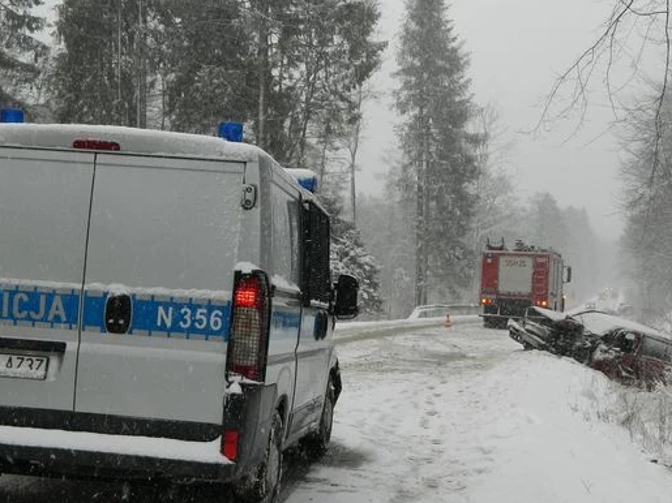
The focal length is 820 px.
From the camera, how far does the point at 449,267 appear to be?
47386 millimetres

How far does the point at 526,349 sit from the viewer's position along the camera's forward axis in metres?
20.7

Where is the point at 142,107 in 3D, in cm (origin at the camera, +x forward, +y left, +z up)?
(3167, 739, 551)

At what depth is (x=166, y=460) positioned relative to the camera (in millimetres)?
4537

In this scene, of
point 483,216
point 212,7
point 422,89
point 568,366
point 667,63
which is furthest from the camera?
point 483,216

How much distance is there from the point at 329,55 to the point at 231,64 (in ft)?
13.4

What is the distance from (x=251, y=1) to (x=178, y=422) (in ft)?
88.4

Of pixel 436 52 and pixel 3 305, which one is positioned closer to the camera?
pixel 3 305

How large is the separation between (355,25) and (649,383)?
2056cm

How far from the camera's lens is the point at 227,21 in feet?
96.9

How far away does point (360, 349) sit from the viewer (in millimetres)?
19784

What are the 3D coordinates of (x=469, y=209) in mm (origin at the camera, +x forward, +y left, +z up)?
(47214, -7607, 2412)

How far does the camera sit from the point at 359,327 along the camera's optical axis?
27.8 metres

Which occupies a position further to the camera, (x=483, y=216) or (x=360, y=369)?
(x=483, y=216)

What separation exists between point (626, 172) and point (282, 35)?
15616mm

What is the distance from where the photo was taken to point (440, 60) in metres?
46.9

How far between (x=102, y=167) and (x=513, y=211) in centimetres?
7621

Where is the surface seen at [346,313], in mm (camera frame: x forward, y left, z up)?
(7363, -93, -557)

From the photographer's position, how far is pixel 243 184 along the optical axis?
475cm

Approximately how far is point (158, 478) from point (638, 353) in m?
12.5

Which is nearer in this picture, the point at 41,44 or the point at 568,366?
the point at 568,366

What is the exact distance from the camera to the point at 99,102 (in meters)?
31.8

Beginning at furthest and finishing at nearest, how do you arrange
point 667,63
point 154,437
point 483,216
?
point 483,216, point 667,63, point 154,437
